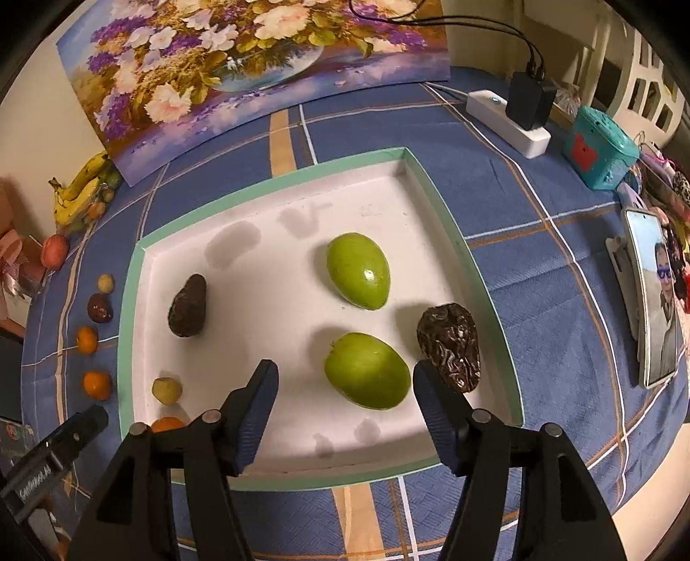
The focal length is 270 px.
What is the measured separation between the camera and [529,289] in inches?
6.53

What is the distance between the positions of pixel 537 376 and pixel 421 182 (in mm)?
174

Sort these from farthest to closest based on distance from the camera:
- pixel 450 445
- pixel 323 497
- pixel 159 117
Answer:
pixel 159 117 → pixel 323 497 → pixel 450 445

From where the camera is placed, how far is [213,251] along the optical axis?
22.4 centimetres

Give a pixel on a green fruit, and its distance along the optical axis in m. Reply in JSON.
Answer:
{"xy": [367, 370], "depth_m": 0.131}

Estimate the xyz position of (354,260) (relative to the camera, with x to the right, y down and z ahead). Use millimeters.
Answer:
(7, -21, 157)

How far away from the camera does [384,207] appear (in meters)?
0.21

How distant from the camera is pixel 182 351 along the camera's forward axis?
19.1 centimetres

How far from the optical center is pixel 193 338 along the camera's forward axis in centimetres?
19.4

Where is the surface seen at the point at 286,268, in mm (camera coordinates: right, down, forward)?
(-45, -22, 203)

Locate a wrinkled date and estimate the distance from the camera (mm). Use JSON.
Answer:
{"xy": [451, 347], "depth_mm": 133}

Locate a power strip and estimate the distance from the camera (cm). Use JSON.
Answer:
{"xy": [509, 123], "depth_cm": 21.0}

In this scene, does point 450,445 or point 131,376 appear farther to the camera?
point 131,376

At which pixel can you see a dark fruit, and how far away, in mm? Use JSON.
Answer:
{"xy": [187, 305], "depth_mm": 172}

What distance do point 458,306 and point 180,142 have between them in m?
0.44

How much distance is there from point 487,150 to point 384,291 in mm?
210

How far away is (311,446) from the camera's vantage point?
0.15 m

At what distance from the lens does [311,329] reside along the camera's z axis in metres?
0.18

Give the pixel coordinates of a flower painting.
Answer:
[242,73]

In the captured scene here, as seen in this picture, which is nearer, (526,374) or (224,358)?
(526,374)

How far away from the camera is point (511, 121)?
208mm

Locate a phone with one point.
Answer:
(655, 297)

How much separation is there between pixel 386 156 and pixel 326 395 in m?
0.20
